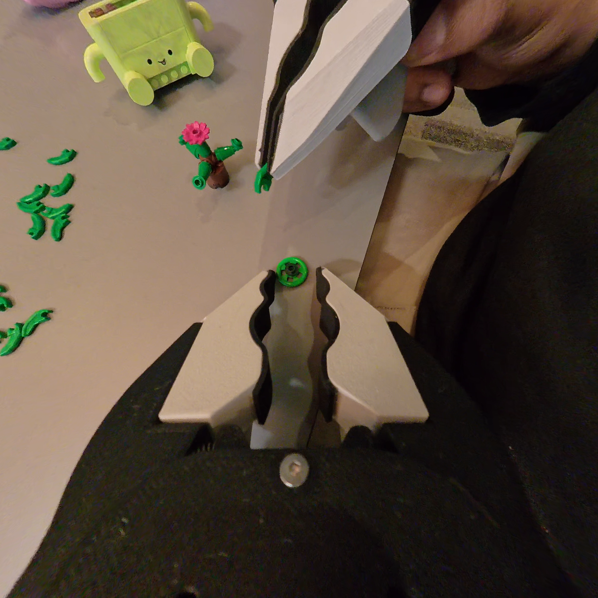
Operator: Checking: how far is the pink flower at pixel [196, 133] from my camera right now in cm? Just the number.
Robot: 14.0
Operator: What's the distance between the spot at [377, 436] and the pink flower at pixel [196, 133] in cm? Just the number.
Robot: 16.8
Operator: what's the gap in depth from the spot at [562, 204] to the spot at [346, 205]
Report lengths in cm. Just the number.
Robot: 5.4
